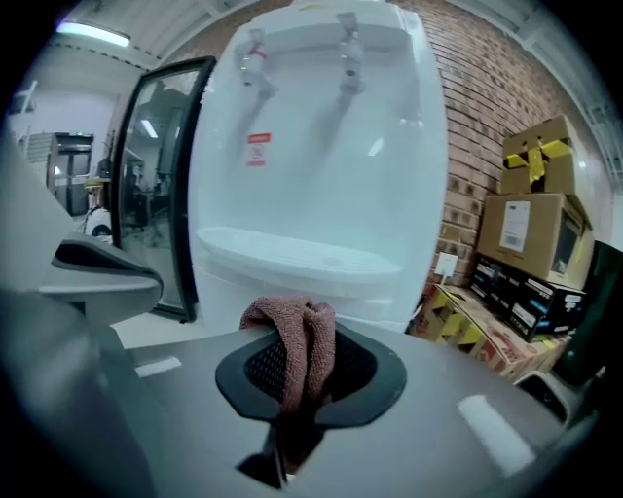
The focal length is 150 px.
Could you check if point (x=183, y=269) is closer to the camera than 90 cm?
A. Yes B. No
A

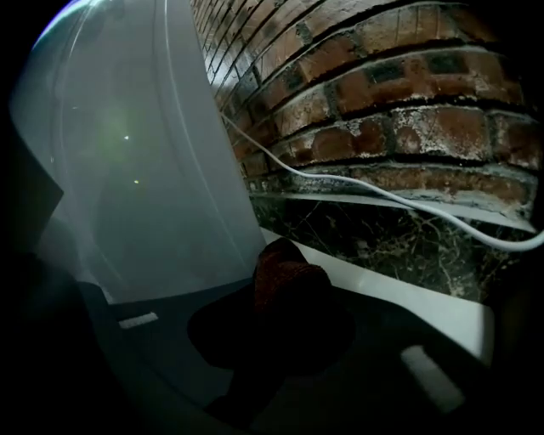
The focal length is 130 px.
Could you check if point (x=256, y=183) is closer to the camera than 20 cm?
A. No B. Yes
A

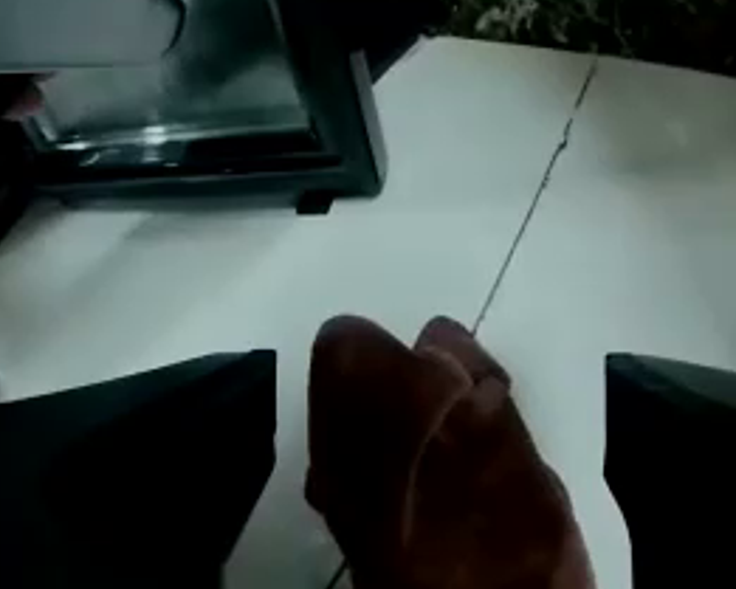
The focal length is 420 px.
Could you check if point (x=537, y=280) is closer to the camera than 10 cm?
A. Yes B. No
B

